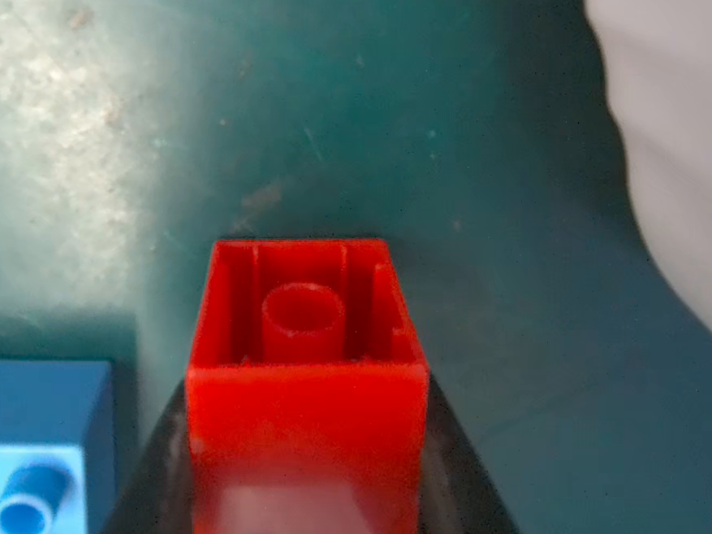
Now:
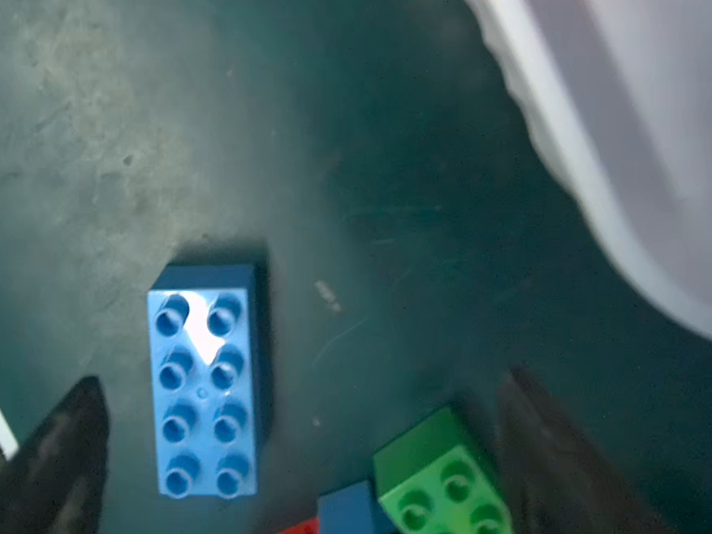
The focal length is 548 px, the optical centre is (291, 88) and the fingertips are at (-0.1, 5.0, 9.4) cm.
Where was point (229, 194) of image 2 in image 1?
[71, 242]
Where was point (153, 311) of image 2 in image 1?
out of view
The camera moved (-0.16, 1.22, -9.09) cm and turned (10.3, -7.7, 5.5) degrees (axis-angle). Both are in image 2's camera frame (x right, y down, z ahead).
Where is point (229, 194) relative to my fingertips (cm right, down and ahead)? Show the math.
Match in image 1: (71, 242)
Lens distortion: small
With the camera's turn undone = (71, 242) rotated by (-10.3, 7.7, -5.5) degrees = (161, 364)
Disparity in y = 364 − 194 = 170 px
Pixels from centre = 364 − 88 = 276 px
Depth = (focal length × move down − pixels from centre × move ahead) / disparity = (548 × 1.22 − 276 × (-9.09)) / 170 = (668.56 − (-2508.84)) / 170 = 3177.4 / 170 = 18.7 cm
Right of the camera ≈ -2.1 cm
Down from the camera ≈ 3.4 cm
From the fingertips = (right, down, depth) − fingertips = (-2.1, 3.4, 18.7) − (-0.1, 5.0, 9.4) = (-2.0, -1.6, 9.3) cm
Between the fingers? no
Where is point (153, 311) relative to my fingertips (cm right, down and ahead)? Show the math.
Match in image 1: out of view, so can't triangulate
Estimated depth ≈ 17.0 cm
Right of the camera ≈ -4.3 cm
Down from the camera ≈ 6.5 cm
From the fingertips = (right, down, depth) − fingertips = (-4.3, 6.5, 17.0) − (-0.1, 5.0, 9.4) = (-4.2, 1.5, 7.6) cm
Between the fingers? no
